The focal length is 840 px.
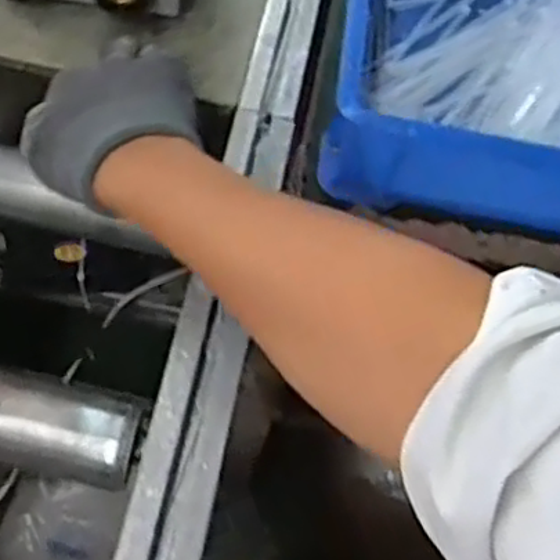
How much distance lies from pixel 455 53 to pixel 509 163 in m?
0.145

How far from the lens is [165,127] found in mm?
469

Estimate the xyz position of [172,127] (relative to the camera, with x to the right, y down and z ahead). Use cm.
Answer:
(-6.2, -8.7, 47.2)

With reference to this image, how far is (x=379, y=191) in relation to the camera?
0.502 metres

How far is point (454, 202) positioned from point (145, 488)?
0.236 meters

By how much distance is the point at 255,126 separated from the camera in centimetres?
55.4

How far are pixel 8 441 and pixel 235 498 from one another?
669 millimetres

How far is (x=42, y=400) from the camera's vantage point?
46.3cm

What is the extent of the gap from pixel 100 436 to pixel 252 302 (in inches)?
5.10

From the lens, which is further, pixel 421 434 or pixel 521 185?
pixel 521 185

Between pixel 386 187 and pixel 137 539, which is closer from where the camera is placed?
pixel 137 539

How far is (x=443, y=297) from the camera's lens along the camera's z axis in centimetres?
35.1

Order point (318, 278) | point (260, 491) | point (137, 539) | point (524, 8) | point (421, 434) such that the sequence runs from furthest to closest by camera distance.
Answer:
point (260, 491)
point (524, 8)
point (137, 539)
point (318, 278)
point (421, 434)

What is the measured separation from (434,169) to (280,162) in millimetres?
107

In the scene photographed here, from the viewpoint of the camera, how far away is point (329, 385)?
38.1 centimetres

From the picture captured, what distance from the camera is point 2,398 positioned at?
0.459 m

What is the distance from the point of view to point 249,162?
54.1 centimetres

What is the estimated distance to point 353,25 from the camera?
0.483 meters

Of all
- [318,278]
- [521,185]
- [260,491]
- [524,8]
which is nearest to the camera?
[318,278]

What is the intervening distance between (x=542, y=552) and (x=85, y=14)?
461mm

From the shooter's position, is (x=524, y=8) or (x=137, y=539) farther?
(x=524, y=8)

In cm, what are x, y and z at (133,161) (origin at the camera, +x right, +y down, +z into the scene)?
(-7.7, -6.3, 43.5)

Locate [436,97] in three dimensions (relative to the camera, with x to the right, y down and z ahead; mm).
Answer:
(104, -122, 557)
